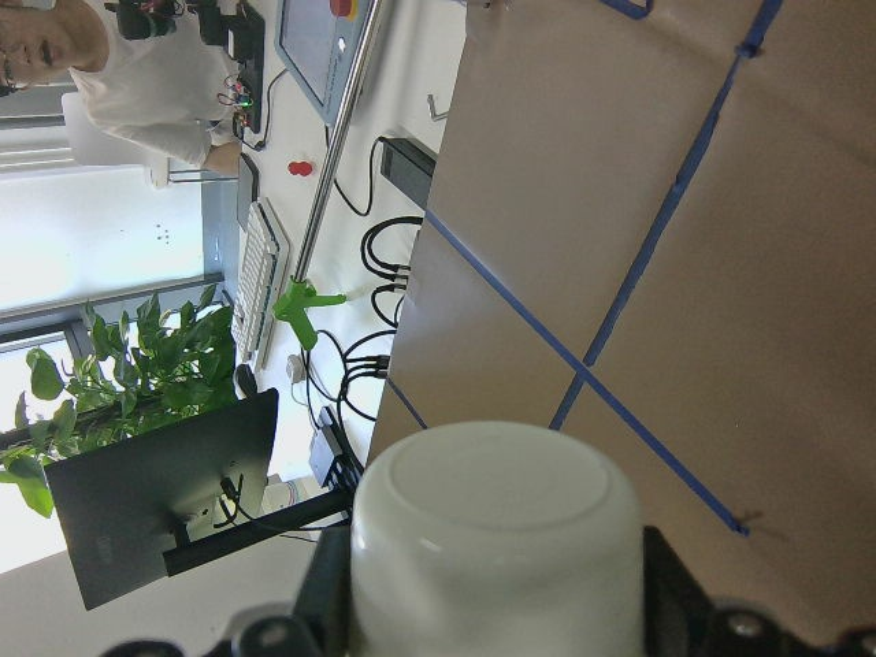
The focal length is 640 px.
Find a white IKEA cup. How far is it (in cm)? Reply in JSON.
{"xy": [497, 530], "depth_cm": 11.0}
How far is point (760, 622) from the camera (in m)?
0.106
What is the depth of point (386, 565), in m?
0.115
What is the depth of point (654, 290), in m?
0.438
